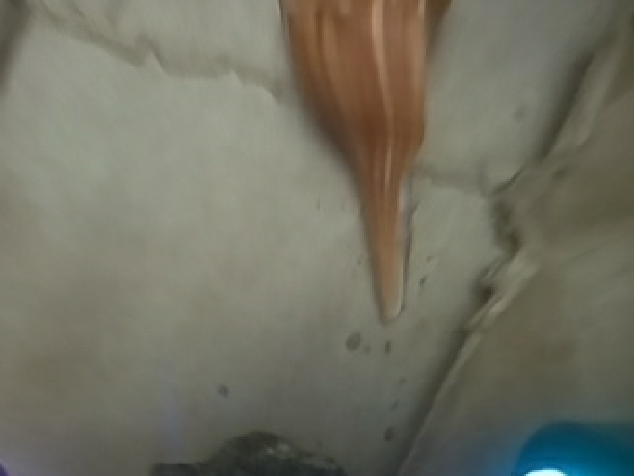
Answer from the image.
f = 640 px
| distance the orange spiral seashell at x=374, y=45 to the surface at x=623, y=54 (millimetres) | 45 |
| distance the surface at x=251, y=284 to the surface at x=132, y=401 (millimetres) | 33 |
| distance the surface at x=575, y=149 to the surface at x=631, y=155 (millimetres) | 12 |
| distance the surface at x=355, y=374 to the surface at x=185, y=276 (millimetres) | 38 |
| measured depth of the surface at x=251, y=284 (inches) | 5 |
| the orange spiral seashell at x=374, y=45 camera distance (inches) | 4 |
